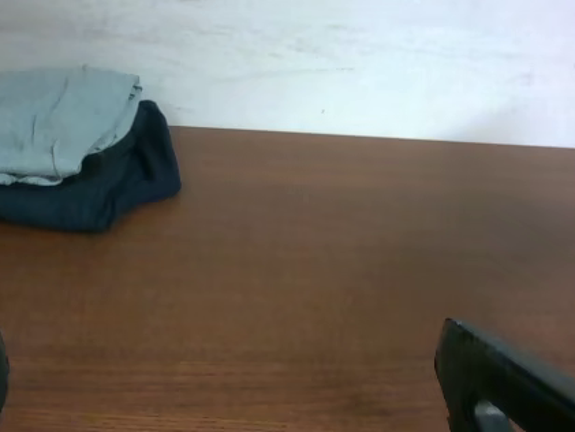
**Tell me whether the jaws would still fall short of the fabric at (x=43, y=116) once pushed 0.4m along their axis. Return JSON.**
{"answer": false}

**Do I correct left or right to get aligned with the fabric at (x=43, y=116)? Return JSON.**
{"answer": "left"}

